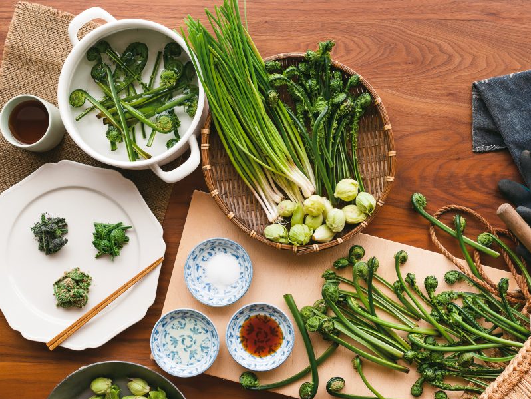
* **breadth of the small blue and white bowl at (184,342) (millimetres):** 101
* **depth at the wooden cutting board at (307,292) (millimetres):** 892
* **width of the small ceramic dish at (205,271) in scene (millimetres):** 100
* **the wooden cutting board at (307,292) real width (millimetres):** 264
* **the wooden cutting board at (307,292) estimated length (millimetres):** 486
